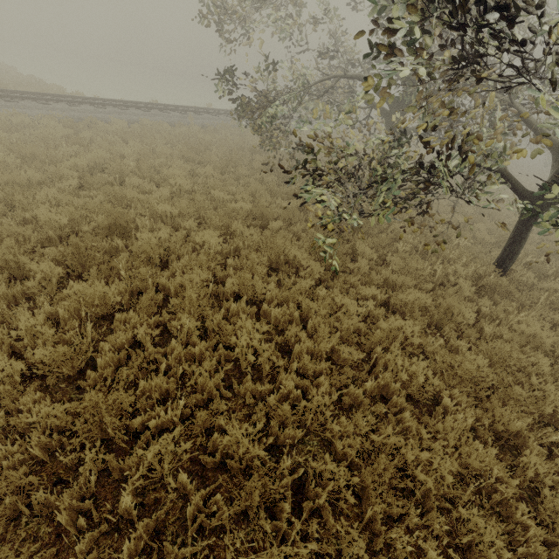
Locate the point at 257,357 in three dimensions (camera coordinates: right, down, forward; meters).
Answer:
(-0.35, 1.24, 4.45)

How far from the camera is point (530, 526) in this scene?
9.90 feet

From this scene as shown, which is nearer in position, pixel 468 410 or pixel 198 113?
pixel 468 410

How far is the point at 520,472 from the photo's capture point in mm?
3523

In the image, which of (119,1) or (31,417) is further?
(119,1)

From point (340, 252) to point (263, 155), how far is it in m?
10.1

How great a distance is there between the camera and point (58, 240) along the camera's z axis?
5934 mm

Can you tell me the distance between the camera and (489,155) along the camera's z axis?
14.4 ft

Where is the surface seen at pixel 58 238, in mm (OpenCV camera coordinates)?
(-4663, -877, 5910)

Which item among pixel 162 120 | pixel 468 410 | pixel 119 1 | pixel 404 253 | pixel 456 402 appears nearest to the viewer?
pixel 468 410

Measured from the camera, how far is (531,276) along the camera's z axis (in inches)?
283

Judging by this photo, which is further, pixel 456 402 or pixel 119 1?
pixel 119 1

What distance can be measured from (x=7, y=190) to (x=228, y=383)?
267 inches

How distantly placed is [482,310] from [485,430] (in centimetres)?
317

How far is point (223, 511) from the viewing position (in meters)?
2.67

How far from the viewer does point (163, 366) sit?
3.72m

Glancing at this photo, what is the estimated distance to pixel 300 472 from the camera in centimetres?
294

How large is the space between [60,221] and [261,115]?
617 cm

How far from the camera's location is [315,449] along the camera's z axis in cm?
345

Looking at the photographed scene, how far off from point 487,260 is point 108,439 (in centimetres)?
987

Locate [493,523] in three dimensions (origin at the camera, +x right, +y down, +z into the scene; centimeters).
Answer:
(235, 267, 306)

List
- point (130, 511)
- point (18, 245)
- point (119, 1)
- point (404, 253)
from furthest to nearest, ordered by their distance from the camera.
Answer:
1. point (119, 1)
2. point (404, 253)
3. point (18, 245)
4. point (130, 511)

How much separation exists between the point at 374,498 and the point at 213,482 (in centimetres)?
169
